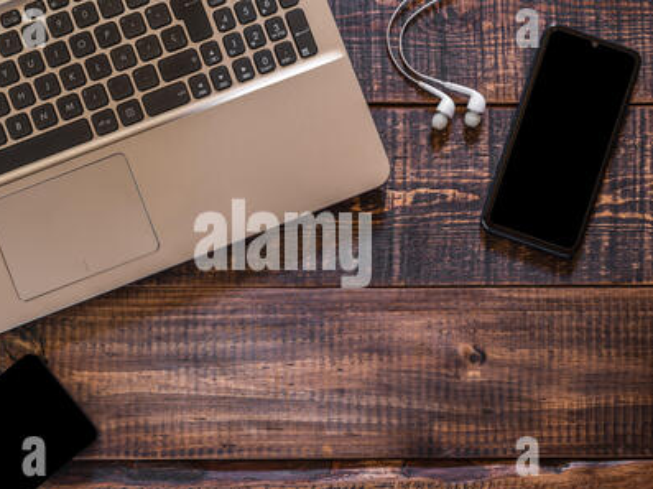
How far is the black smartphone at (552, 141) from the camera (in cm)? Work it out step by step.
Edges: (597, 37), (525, 245)
Real size across the line of sight ≈ 21.8 cm
Size in pixels = √((597 − 525)² + (245 − 37)²) = 220 px
Focal length ≈ 630 px
Distance from the camera = focal length × real size / size in pixels = 630 × 21.8 / 220 = 62.4 cm
